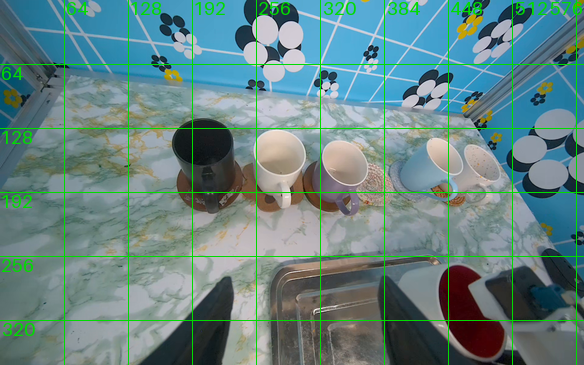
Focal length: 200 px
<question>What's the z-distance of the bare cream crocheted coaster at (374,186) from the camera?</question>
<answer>Approx. 463 mm.</answer>
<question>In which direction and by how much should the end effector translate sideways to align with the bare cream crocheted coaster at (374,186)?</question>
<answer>Right: 165 mm.</answer>
